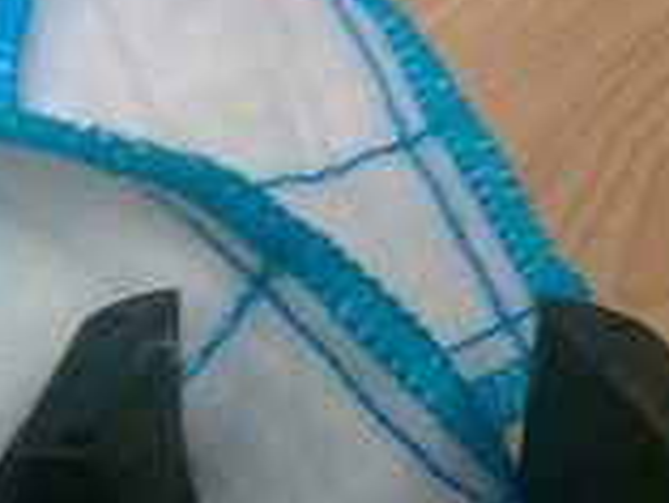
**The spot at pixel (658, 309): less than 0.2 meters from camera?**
yes

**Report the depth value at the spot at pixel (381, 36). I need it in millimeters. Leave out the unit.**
148

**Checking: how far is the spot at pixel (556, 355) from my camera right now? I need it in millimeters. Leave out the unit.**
92

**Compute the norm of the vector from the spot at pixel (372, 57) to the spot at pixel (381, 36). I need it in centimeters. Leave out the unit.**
0.5

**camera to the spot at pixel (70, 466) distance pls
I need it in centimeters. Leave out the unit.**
6.7

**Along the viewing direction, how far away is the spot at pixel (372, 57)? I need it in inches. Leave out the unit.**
5.7

